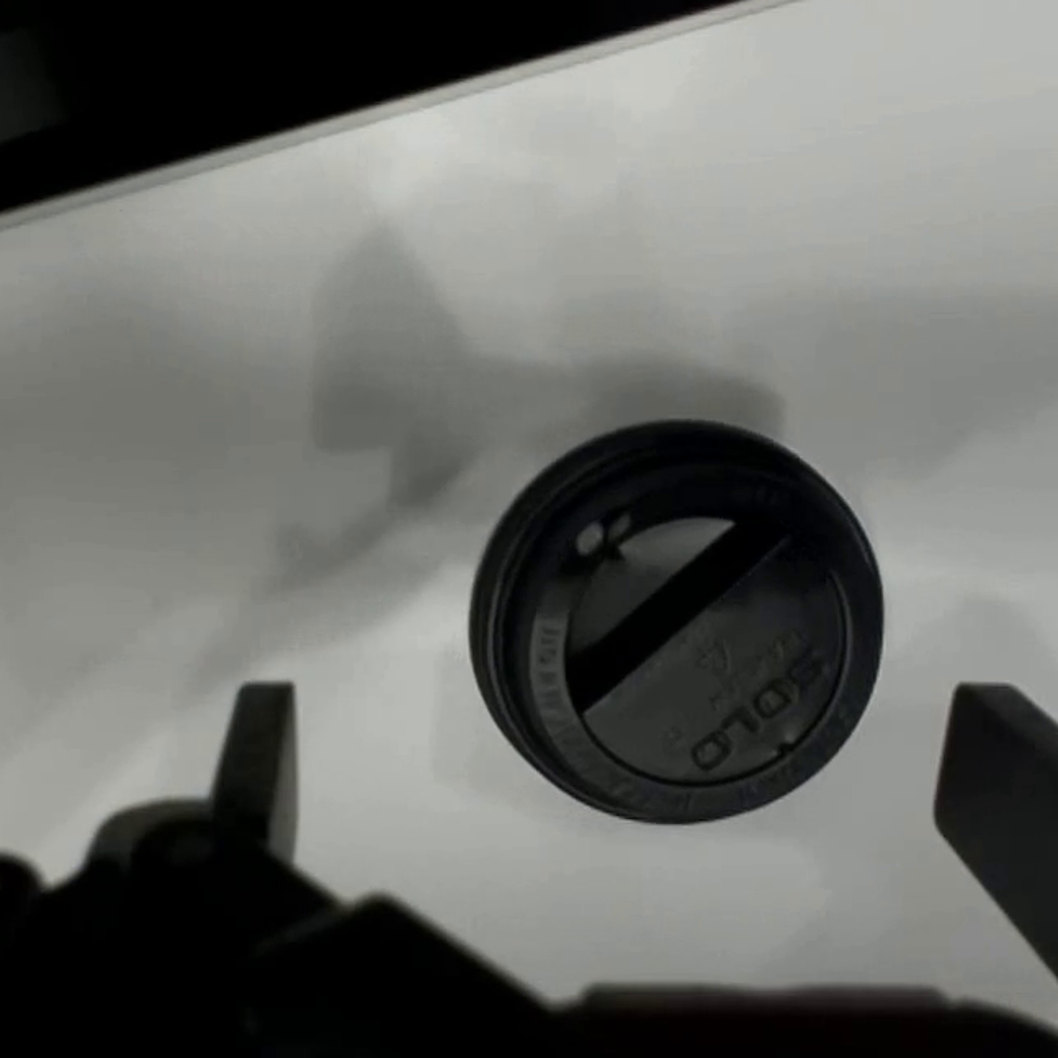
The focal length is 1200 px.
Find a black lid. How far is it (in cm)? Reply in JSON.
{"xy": [676, 610], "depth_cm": 21.7}
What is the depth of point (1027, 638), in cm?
24.2
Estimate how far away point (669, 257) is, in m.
0.219
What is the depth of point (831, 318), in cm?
22.4
